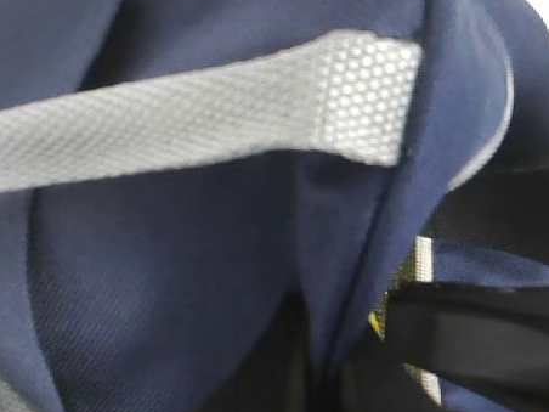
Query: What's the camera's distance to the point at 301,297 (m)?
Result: 0.114
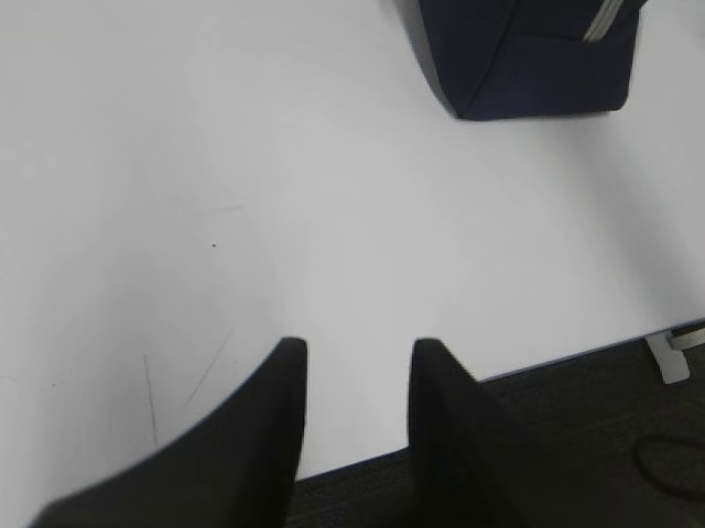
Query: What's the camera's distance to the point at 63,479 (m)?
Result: 0.307
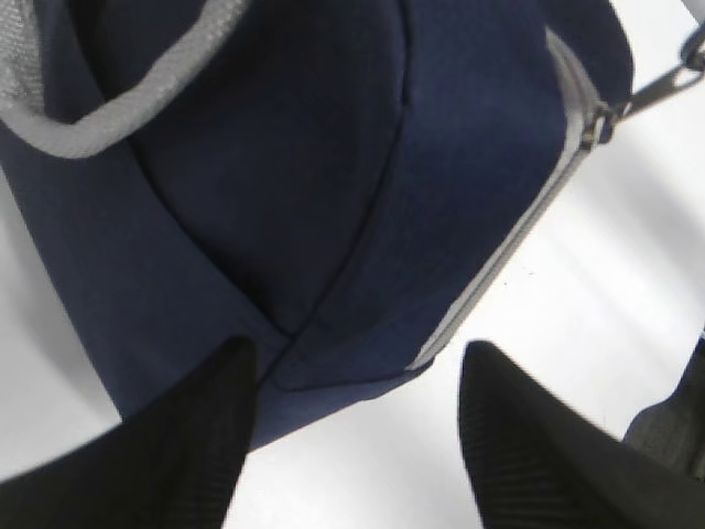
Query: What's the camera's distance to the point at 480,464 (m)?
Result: 0.105
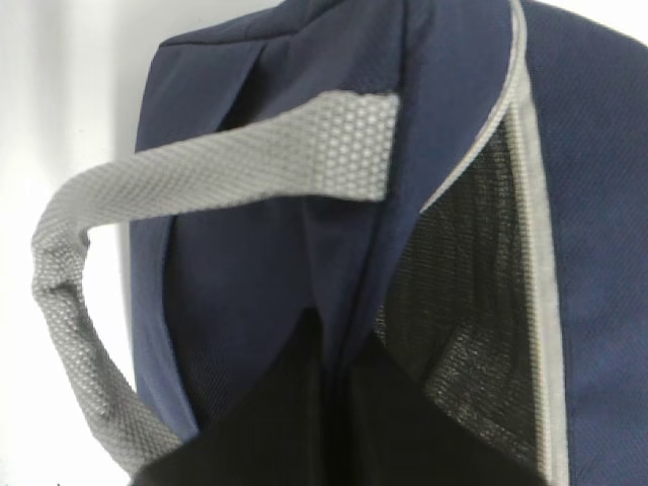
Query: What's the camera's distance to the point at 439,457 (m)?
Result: 0.062
